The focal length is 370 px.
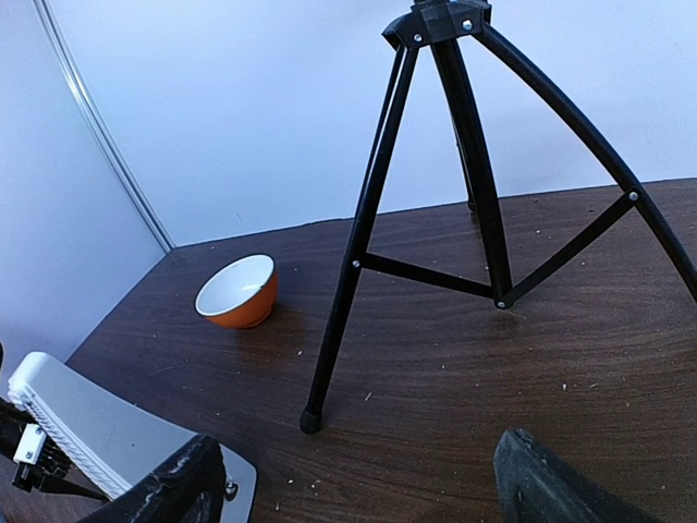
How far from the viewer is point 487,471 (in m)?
0.21

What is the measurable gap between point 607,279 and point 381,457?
26.5cm

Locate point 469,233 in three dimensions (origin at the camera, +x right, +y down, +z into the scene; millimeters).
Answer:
(148, -32, 455)

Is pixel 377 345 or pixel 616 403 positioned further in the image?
pixel 377 345

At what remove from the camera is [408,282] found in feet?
1.38

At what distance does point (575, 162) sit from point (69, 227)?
3.251ft

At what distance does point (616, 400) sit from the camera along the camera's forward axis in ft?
0.69

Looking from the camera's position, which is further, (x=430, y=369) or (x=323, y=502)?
(x=430, y=369)

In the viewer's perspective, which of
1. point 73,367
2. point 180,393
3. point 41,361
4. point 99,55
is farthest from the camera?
point 99,55

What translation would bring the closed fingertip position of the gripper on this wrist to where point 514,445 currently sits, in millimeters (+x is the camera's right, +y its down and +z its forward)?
(40, -7, -11)

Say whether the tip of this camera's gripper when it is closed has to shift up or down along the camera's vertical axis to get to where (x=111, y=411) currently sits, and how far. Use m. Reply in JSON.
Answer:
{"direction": "down", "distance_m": 0.042}

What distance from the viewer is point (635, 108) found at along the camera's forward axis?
35.2 cm

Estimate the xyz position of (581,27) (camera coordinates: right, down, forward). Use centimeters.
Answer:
(27.6, -28.0, 32.8)

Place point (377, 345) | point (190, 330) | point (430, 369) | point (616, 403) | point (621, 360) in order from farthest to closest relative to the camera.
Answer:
point (190, 330) → point (377, 345) → point (430, 369) → point (621, 360) → point (616, 403)

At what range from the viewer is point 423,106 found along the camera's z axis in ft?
1.56

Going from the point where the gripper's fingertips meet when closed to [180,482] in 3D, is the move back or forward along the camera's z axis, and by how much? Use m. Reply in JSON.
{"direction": "back", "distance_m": 0.025}

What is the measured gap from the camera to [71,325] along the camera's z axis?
0.66m

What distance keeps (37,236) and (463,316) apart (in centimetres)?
84.8

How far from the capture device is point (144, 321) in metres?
0.60

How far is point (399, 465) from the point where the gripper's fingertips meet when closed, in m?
0.18

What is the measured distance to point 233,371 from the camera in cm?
40.2

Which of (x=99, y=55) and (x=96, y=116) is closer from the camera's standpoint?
(x=99, y=55)

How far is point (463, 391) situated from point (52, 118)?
97.4 cm

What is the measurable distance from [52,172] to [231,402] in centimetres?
71.7

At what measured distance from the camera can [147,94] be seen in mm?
637

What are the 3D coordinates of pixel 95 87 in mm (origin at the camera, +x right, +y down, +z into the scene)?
(-625, -415, 678)

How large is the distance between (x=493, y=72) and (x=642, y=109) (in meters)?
0.21
